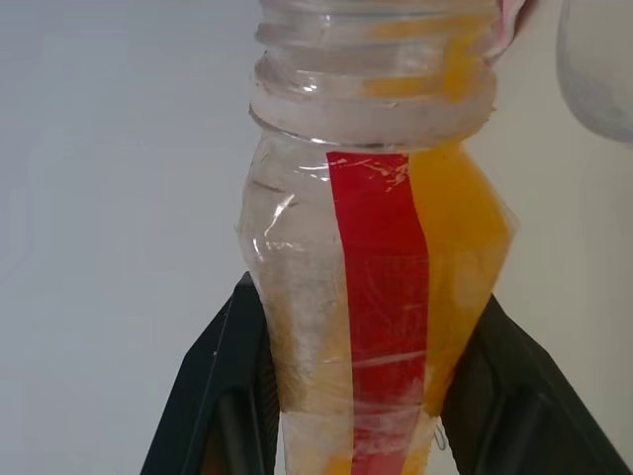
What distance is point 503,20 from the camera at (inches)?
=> 17.1 inches.
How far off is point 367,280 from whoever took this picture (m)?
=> That's 0.059 meters.
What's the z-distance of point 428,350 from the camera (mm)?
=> Approximately 64 millimeters.
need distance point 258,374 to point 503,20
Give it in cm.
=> They're about 50.9 centimeters apart.
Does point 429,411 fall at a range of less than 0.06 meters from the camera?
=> no
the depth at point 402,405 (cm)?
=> The camera is 6.8 centimeters from point 402,405.
